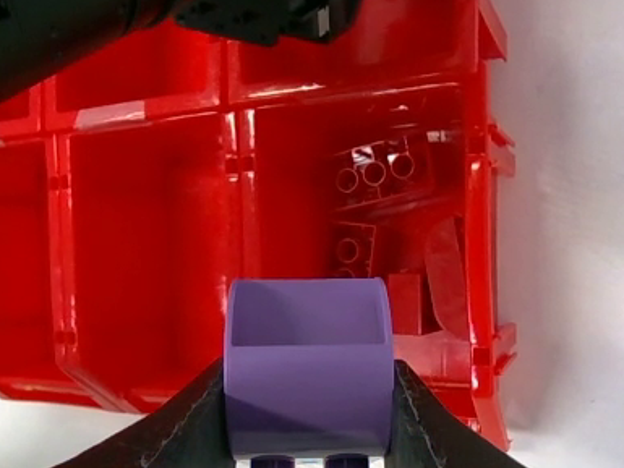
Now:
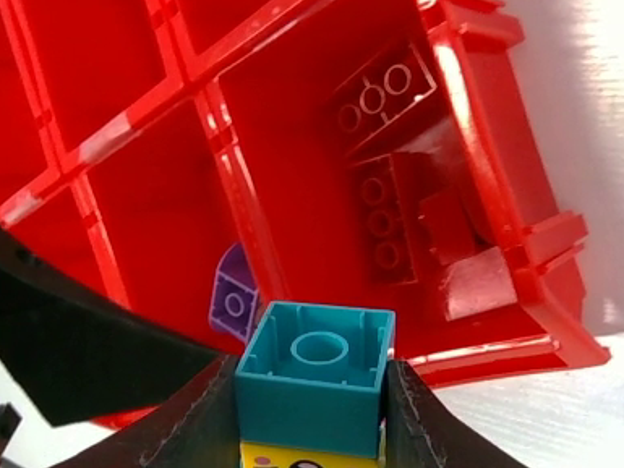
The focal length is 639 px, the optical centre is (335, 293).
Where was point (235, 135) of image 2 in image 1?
[255, 161]
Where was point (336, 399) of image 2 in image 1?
moved
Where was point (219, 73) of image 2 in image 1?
[259, 107]
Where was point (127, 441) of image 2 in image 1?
on the gripper
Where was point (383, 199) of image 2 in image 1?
[353, 260]
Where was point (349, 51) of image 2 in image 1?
[372, 129]
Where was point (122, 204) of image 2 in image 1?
[94, 179]
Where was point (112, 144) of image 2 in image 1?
[115, 124]
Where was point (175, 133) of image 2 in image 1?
[179, 135]
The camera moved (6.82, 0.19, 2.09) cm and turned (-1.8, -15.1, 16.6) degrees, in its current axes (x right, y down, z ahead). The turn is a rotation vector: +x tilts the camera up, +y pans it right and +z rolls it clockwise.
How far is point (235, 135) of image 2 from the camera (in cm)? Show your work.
Same point in image 1: (255, 161)
Lens distortion: small
Corrected for the turn = (255, 161) rotated by (1.8, 15.1, -16.6) degrees = (385, 145)
Shift in x = 385 - 235 = 150 px
Pixels from centre = 385 - 335 = 50 px
Depth = (focal length × move right - pixels from centre × move ahead) / shift = (639 × 6.82 - 50 × 2.09) / 150 = (4357.98 - 104.5) / 150 = 4253.48 / 150 = 28.4 cm
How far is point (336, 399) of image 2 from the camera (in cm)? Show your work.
Same point in image 1: it moved, so can't triangulate
Depth by eye ≈ 13.0 cm
